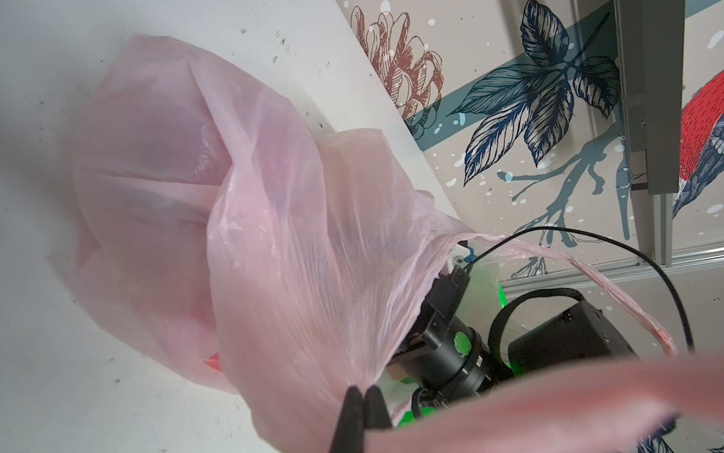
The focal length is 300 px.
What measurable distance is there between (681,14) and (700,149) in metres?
0.429

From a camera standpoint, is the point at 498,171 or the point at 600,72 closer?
the point at 600,72

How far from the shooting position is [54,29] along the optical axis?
0.578ft

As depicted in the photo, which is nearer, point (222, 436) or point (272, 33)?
point (222, 436)

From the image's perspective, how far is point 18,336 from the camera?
138 millimetres

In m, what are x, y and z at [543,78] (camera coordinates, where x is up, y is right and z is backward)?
(0.260, 0.342, -0.572)

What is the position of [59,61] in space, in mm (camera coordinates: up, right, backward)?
(89, -175, -174)

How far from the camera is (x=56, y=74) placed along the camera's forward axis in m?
0.172

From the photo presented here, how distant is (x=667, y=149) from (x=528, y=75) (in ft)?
0.804

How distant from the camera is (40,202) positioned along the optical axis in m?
0.154

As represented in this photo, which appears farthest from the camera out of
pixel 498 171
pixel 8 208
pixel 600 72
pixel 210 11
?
pixel 498 171

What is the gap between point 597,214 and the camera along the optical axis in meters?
0.765

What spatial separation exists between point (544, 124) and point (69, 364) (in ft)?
2.486

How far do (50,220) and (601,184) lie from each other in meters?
0.908

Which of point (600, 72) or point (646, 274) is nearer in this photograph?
point (600, 72)

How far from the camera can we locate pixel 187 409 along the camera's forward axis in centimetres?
18.6

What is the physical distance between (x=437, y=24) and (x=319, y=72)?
0.264 m

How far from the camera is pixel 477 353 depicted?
219 millimetres

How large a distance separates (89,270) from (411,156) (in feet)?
1.847

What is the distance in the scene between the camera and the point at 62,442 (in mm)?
141

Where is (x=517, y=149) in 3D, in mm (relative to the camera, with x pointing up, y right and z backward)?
(161, 348, -681)

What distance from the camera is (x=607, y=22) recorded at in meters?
0.497

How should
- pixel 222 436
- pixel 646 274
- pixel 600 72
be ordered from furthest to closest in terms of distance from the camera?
pixel 646 274, pixel 600 72, pixel 222 436
